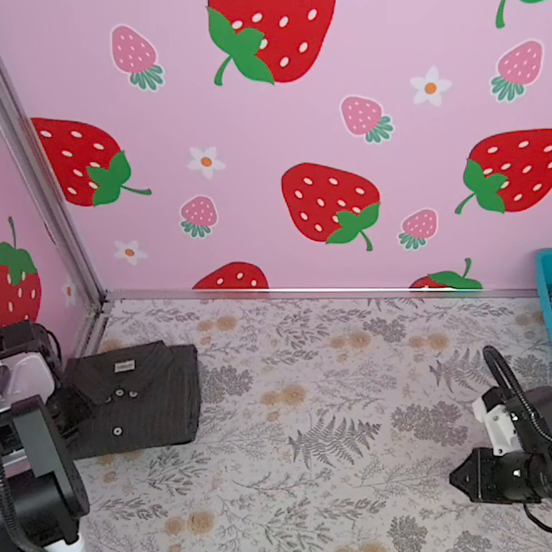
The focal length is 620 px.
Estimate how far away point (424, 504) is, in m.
0.95
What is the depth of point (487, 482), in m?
0.75
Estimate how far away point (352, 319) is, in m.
1.20
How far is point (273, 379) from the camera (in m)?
1.11
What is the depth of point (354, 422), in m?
1.05
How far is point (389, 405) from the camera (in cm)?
107.1
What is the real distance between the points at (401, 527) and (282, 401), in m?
0.30
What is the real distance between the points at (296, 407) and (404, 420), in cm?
18.7
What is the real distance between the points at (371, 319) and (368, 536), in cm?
43.7
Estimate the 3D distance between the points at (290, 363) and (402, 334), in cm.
22.1
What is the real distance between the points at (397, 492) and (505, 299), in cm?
48.6
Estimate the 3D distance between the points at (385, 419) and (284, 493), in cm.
21.4
